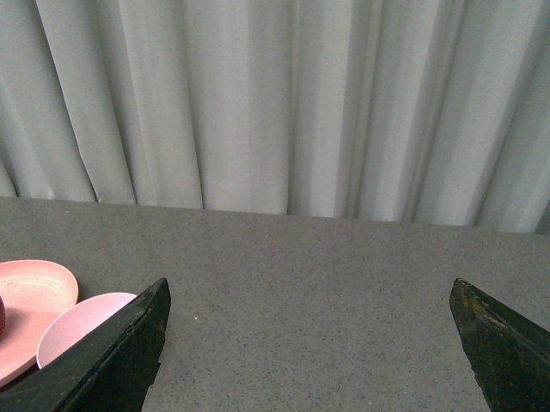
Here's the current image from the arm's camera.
how far forward along the gripper's axis is the plate seen at x=82, y=318 relative to the finger tips
Answer: About 21.4 cm.
Please state the horizontal and vertical adjustment that aligns the gripper's axis with the plate seen at x=82, y=318.
Answer: Roughly 24.2 cm left and 25.0 cm down.
